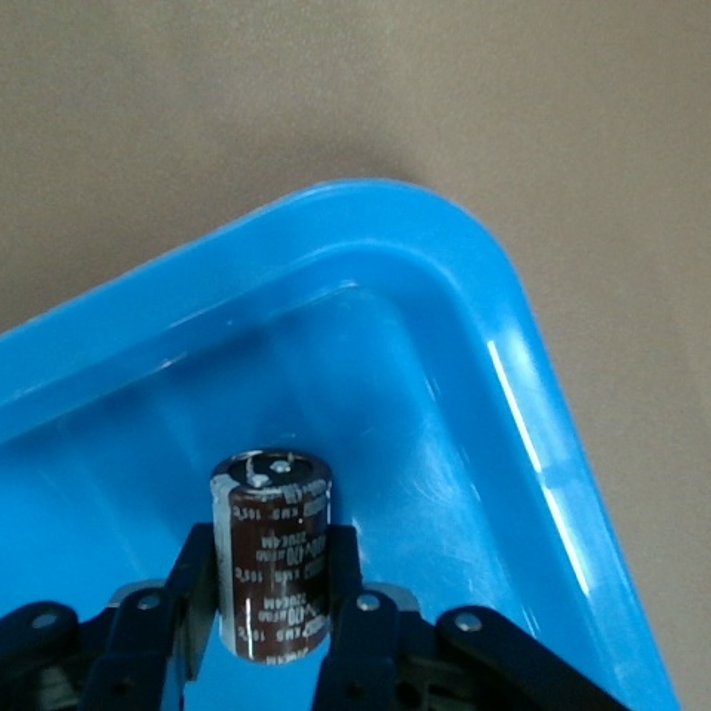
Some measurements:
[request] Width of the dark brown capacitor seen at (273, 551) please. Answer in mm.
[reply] 27 mm
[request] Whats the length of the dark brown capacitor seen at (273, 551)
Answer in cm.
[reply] 5.2 cm
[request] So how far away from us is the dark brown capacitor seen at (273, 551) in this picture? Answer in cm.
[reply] 13.5 cm
